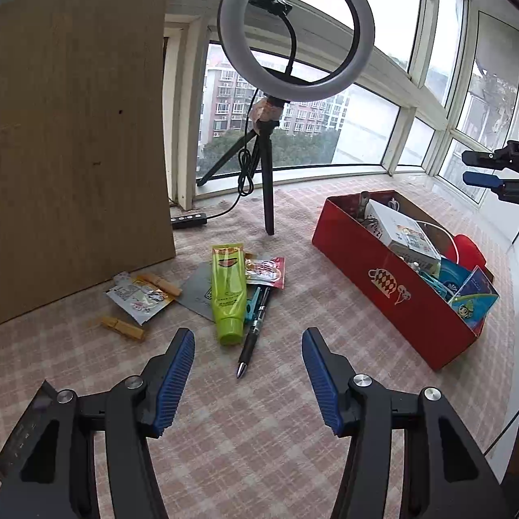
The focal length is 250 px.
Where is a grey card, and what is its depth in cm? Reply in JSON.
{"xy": [196, 290], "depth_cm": 30.1}
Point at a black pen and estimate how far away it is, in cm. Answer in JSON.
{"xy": [252, 337], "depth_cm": 25.9}
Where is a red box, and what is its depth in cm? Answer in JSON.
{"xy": [409, 302], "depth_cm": 27.5}
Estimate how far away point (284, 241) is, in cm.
40.7
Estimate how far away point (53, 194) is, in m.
0.200
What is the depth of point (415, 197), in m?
0.764
